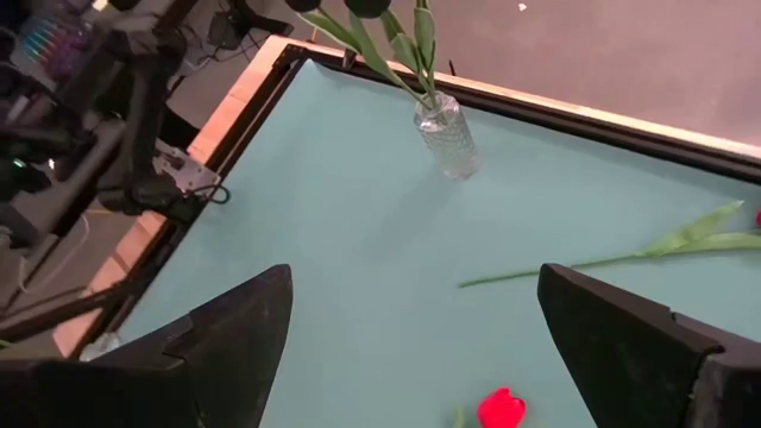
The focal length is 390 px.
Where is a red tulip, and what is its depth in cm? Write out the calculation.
Pixel: (503, 408)
Edge pixels: (479, 407), (524, 407)
Span in the image = 524 - 479 = 45 px
Physical span ≈ 4.4 cm
Depth = focal length × physical span / span in the image = 390 × 4.4 / 45 = 38.1 cm
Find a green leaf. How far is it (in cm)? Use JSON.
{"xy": [318, 19], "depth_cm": 33.7}
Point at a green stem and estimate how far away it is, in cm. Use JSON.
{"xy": [611, 260], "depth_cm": 40.9}
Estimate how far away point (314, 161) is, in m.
0.649
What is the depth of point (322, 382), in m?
0.490
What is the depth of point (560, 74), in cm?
155.1
